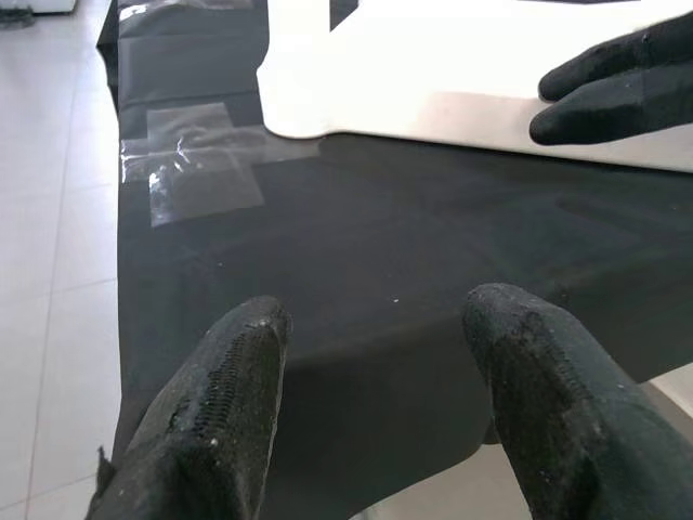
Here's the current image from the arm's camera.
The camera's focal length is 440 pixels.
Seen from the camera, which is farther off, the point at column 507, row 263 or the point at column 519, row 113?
point at column 519, row 113
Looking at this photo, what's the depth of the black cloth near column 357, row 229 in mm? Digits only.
244
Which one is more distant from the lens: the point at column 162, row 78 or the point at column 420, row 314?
point at column 162, row 78
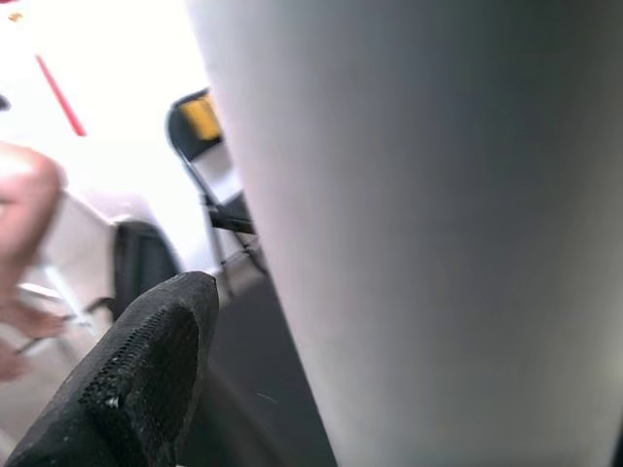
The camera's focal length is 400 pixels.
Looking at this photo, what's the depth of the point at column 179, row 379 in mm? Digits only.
76
